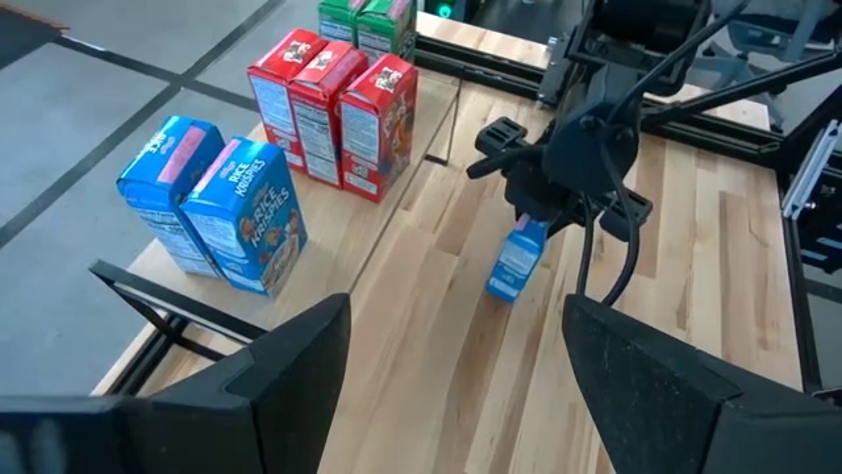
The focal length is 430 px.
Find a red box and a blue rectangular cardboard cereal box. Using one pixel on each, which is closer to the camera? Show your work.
Red box: at (332, 71), depth ≈ 36.6 cm
Blue rectangular cardboard cereal box: at (162, 175), depth ≈ 29.3 cm
Comparison: 29.3 < 36.6
Closer: blue rectangular cardboard cereal box
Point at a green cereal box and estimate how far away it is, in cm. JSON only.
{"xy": [390, 28], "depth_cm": 42.7}
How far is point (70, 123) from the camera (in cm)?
179.4
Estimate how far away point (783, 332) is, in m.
0.56
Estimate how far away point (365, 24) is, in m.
0.43
